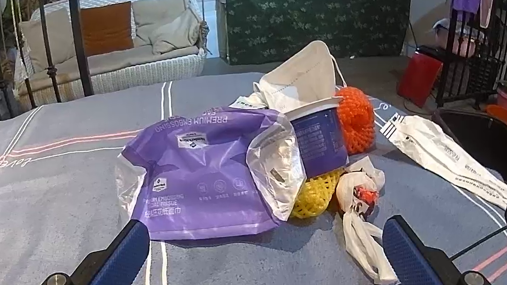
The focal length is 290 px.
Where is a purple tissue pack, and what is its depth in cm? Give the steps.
Position in the image: (199, 175)
Edges: (203, 113), (218, 238)
Apparent span = sqrt((218 - 203)^2 + (238 - 113)^2) = 126 px
True span ≈ 9.8 cm
Distance = focal length * true span / apparent span = 290 * 9.8 / 126 = 22.6 cm
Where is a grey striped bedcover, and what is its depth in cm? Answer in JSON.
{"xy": [29, 199], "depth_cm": 24.4}
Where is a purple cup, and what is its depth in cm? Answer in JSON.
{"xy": [319, 137], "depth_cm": 23.7}
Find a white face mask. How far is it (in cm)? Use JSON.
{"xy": [303, 81], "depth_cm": 37.2}
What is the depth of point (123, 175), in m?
0.231
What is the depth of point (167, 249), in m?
0.205
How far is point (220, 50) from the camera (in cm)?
255.1
